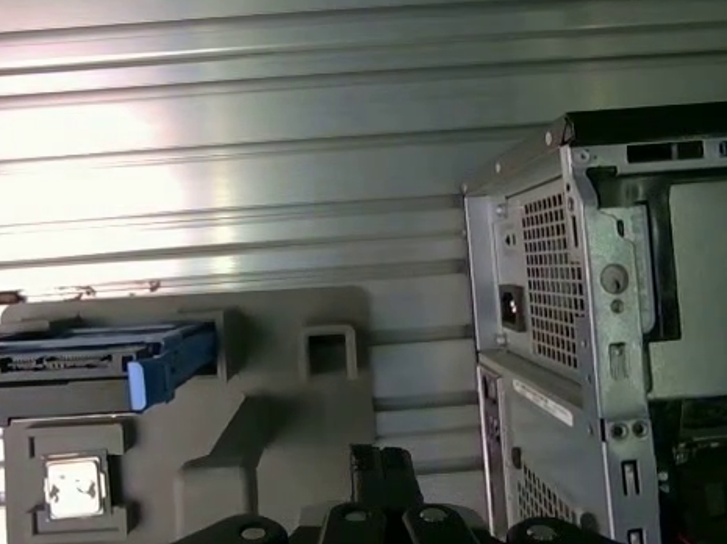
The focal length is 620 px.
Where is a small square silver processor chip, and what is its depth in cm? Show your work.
Pixel: (74, 479)
Edges: (44, 487), (105, 487)
Size in pixels = 105 − 44 = 61 px
Physical size ≈ 3.4 cm
Depth = focal length × physical size ÷ size in pixels = 620 × 3.4 ÷ 61 = 34.6 cm
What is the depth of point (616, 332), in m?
0.201
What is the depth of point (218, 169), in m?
0.377
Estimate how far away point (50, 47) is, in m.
0.379
